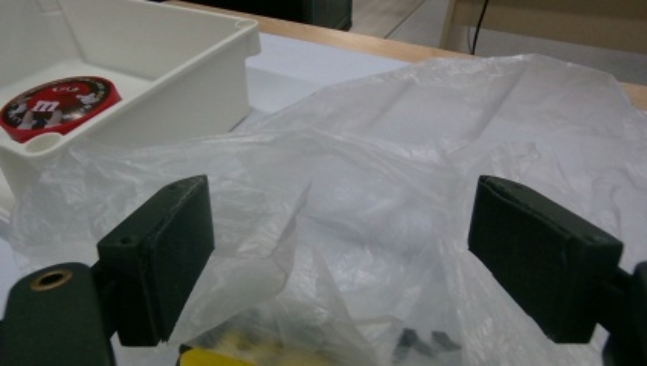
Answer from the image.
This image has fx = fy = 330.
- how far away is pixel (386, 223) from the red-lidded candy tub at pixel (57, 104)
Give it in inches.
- about 8.4 in
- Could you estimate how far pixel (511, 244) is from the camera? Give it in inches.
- about 3.2 in
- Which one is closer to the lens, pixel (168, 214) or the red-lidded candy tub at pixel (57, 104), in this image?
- pixel (168, 214)
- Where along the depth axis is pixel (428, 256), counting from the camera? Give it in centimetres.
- about 19.5 cm
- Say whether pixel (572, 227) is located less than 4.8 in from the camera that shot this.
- yes
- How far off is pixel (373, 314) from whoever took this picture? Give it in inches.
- about 6.8 in
